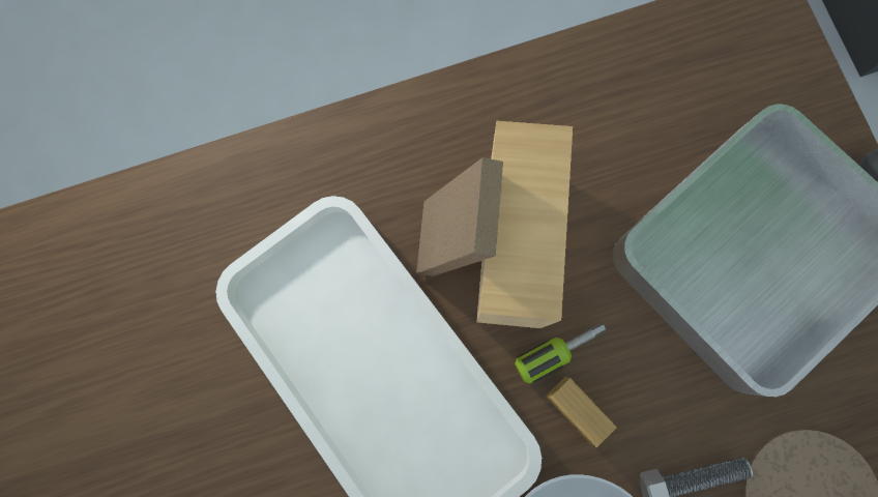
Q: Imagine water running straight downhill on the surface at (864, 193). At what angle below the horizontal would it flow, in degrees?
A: About 90°
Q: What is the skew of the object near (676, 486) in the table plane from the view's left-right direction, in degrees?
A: About 13°
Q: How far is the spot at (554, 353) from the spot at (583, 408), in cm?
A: About 4.6 cm
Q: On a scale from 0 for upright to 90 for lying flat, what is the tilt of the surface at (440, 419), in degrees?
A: About 90°
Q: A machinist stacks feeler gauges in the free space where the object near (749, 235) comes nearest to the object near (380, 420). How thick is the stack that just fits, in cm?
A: About 13.8 cm
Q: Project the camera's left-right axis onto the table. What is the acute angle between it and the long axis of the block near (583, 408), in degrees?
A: About 47°
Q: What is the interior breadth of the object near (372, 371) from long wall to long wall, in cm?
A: About 11.9 cm
